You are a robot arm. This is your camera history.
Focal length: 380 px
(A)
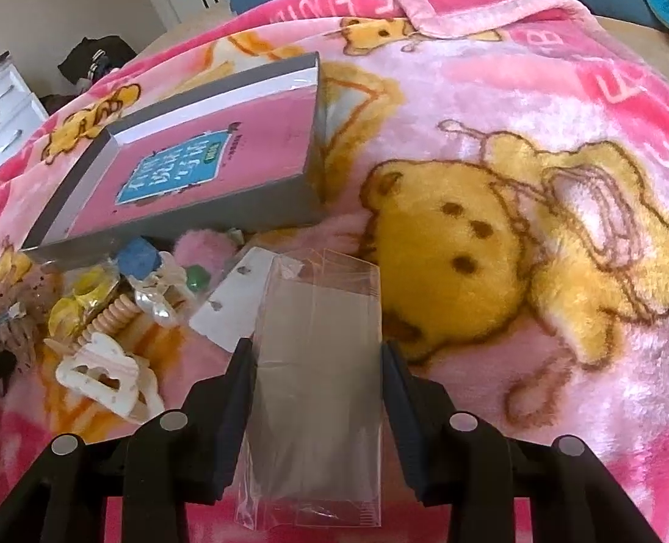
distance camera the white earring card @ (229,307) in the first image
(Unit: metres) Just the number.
0.198
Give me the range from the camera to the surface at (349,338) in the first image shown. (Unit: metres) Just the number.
0.119
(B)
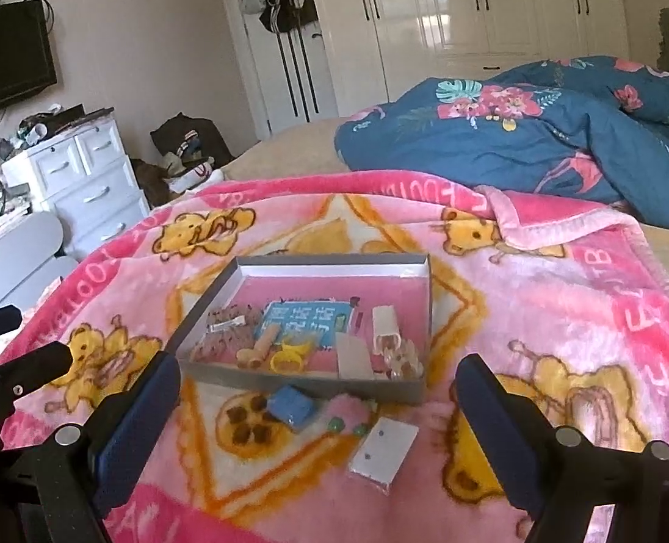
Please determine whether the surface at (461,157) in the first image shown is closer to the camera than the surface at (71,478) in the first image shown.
No
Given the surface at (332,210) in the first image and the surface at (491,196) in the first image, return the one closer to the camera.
surface at (491,196) in the first image
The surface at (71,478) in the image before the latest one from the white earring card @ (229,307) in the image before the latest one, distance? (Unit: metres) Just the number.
0.148
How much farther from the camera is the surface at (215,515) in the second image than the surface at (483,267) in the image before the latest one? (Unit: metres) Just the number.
0.085
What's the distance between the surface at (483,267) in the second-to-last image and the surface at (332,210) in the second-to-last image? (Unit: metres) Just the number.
0.112
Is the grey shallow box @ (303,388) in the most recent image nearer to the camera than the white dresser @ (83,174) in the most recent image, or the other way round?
grey shallow box
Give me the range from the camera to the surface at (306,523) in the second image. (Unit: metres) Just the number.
0.258
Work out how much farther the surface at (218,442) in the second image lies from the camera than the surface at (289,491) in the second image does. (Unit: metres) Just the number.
0.054
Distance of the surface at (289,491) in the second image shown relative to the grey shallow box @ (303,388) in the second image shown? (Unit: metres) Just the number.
0.112
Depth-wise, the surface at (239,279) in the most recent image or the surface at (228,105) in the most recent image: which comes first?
surface at (239,279) in the most recent image
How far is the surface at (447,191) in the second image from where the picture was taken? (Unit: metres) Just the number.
0.639
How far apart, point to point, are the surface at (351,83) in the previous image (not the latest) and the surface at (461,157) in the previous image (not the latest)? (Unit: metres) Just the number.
0.173
